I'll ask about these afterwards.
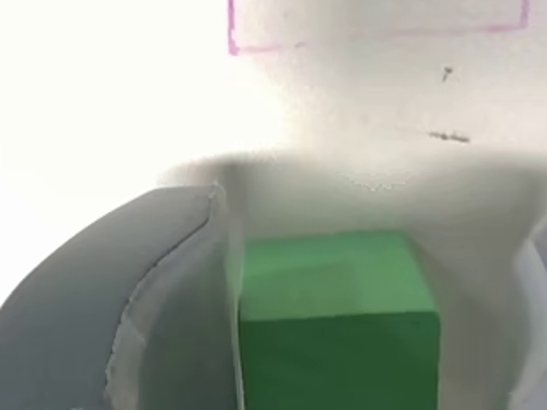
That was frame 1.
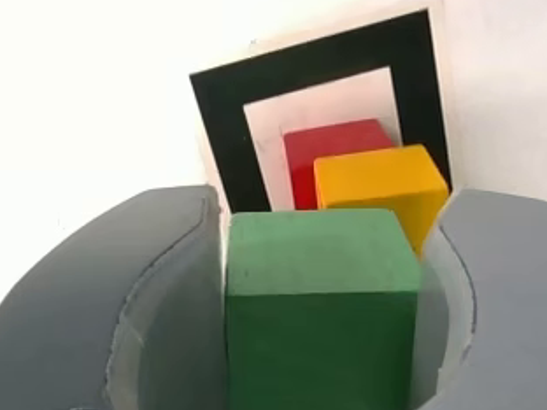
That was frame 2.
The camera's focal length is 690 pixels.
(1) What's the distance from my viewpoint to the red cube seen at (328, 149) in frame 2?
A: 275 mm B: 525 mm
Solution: A
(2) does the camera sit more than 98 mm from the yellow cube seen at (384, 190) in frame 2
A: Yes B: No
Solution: A
